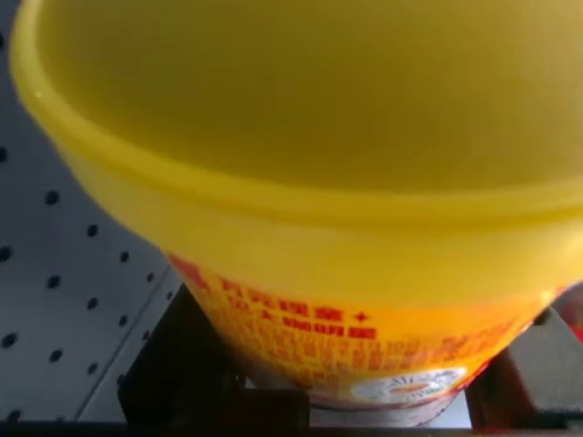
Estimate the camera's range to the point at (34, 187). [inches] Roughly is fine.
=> 6
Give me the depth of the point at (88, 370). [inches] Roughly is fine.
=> 8
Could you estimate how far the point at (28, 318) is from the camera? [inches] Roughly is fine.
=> 6
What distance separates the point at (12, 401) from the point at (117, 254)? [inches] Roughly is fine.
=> 3
